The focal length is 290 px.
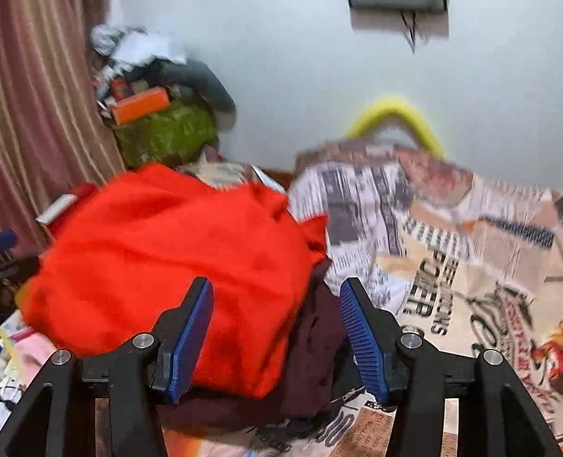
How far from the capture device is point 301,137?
4.467ft

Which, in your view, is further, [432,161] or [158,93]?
[158,93]

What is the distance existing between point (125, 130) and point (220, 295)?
1.36 metres

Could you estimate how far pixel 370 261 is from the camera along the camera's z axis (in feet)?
1.46

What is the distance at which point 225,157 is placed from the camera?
5.437ft

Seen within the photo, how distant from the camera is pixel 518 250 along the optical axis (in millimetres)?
417

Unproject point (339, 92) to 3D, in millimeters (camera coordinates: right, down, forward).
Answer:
(255, -589, 1135)

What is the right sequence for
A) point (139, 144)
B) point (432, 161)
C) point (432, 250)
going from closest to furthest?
point (432, 250)
point (432, 161)
point (139, 144)

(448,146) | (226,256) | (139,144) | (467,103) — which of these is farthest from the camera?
(139,144)

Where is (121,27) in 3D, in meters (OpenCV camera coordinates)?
(-0.943, -1.169, 1.184)

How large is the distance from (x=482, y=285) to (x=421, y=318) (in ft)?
0.59

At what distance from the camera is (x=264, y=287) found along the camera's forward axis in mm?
197

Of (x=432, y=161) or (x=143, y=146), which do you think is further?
(x=143, y=146)

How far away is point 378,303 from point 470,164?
1044 mm

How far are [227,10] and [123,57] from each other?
0.54 m

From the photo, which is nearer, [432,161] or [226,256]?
[226,256]

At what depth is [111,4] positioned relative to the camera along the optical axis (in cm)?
108.5

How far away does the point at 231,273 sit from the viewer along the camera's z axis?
19.9cm

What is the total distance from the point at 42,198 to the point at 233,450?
128.3 centimetres

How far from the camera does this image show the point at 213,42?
1180mm

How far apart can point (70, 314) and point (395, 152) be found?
0.62 meters

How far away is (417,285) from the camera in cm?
38.4

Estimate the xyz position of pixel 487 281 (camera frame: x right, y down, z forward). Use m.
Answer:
(0.368, 0.100, 0.411)
